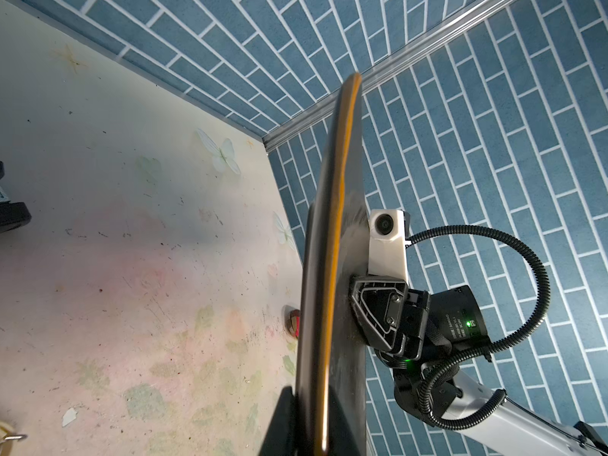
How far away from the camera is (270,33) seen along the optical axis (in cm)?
48.6

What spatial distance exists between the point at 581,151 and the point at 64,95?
0.876 meters

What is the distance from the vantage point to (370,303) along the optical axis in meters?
0.222

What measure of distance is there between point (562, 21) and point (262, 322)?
0.834m

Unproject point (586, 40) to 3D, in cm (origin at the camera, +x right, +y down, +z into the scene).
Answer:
(56.9, -35.2, 53.0)

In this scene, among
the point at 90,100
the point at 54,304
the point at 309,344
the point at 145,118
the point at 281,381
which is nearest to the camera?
the point at 309,344

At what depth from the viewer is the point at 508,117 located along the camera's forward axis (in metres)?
0.579

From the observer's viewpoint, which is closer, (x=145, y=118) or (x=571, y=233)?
(x=145, y=118)

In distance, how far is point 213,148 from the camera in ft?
1.703

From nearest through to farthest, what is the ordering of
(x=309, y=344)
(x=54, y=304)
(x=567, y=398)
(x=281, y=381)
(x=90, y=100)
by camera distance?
1. (x=309, y=344)
2. (x=54, y=304)
3. (x=90, y=100)
4. (x=281, y=381)
5. (x=567, y=398)

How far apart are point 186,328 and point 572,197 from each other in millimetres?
771

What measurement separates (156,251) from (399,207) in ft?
1.849

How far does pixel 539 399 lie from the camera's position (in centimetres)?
55.3

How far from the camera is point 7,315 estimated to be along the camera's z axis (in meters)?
0.204

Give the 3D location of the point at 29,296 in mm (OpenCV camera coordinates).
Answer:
(-235, 55, 219)

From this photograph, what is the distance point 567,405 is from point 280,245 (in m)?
0.727

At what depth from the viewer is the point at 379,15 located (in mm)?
535

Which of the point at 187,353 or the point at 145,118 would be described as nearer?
the point at 187,353

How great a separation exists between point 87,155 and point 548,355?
0.903m

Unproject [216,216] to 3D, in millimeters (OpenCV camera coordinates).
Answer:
(-155, -17, 458)

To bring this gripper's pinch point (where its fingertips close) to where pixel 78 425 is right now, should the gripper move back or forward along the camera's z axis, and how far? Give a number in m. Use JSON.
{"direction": "forward", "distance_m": 0.124}

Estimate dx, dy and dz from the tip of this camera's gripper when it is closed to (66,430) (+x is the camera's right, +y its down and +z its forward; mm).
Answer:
(-203, 104, 117)

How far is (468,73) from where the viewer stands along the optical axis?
2.005 feet

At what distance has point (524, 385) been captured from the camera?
56.4cm

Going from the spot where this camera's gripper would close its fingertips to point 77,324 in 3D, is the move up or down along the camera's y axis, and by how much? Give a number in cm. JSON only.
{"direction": "down", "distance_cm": 3.0}

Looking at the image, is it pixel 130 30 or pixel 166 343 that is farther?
pixel 130 30

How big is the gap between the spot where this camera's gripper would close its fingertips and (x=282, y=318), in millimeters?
465
